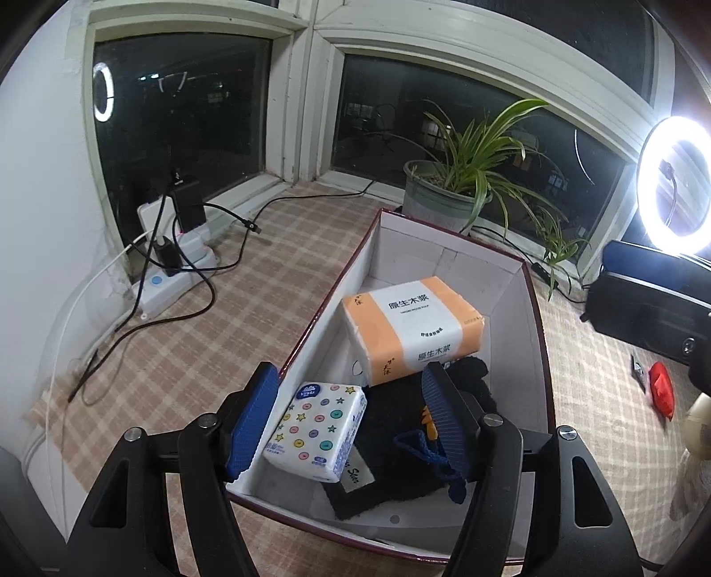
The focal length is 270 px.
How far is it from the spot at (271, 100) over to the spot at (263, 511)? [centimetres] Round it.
61 cm.
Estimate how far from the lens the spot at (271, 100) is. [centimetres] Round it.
43 cm.
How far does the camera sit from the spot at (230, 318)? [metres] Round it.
0.29 m.
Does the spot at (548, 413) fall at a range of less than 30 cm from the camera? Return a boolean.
True
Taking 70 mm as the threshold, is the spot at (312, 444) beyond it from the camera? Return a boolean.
True
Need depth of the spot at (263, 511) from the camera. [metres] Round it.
0.09 m.
